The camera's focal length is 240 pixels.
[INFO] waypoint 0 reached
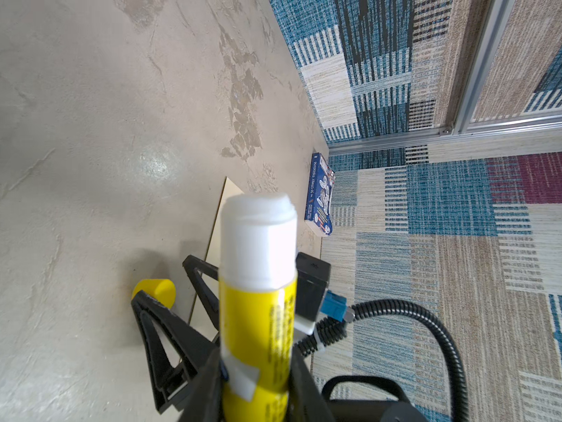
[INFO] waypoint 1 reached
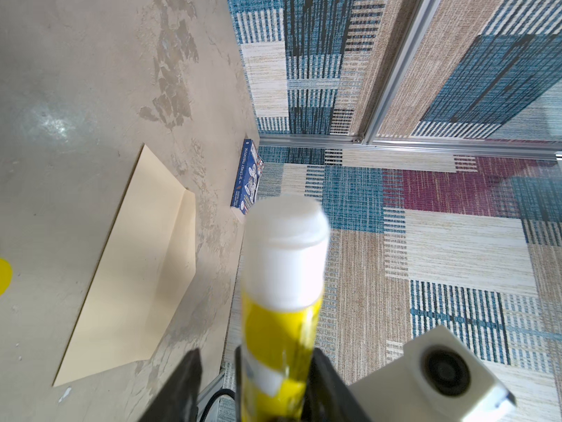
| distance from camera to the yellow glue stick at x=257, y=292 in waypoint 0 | 0.067 metres |
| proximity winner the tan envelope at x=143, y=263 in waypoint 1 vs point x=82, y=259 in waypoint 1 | point x=82, y=259 in waypoint 1 |
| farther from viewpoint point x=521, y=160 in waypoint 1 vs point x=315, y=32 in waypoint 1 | point x=521, y=160 in waypoint 1 |
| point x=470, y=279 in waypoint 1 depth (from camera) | 0.718 metres |
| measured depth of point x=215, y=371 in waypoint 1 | 0.598 metres |
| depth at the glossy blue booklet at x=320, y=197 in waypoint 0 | 0.675 metres |
